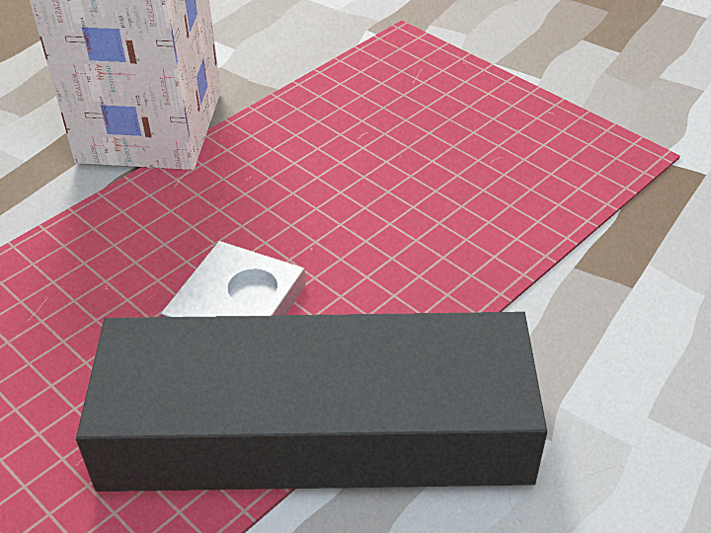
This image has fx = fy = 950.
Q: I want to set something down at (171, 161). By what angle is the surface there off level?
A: Around 90°
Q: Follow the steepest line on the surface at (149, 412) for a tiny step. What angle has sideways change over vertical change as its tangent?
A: Around 90°
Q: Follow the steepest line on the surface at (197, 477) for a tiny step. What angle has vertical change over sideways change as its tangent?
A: Around 90°
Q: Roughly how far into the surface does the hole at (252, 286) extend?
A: Around 8 mm
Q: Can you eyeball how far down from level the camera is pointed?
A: Around 45°
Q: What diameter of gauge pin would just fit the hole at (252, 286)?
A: Around 27 mm
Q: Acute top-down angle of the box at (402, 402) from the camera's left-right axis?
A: Around 1°
